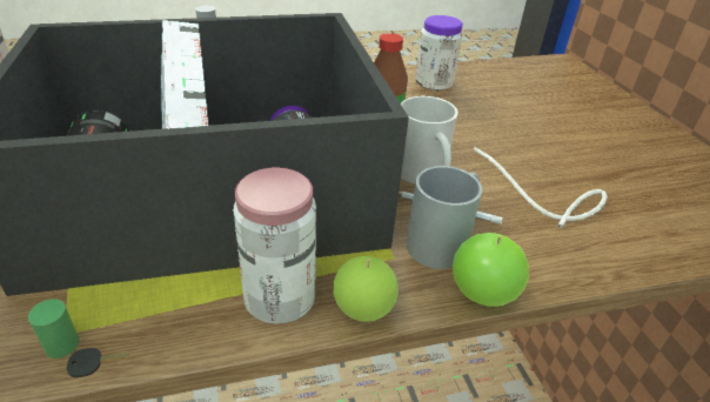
The jar near (439, 52) — depth?
approx. 85.6 cm
is the camera less than 100 cm away from the spot at (9, 236)
Yes or no?
yes
What's the depth to the spot at (515, 82)?
approx. 94.8 cm
Of the two, the spot at (42, 321) and the spot at (173, 270), which is closest to the camera?
the spot at (42, 321)
Does the gap between the lens and the spot at (4, 53) exceed 42 cm? Yes or no?
yes
Based on this photo, what's the distance between the spot at (9, 236) and the jar near (439, 52)?
approx. 67.2 cm
